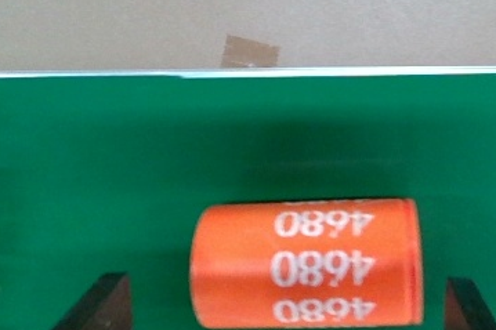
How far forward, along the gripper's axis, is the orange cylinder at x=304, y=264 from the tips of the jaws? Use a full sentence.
The axial distance from the jaws to the orange cylinder at x=304, y=264 is 1.3 cm.
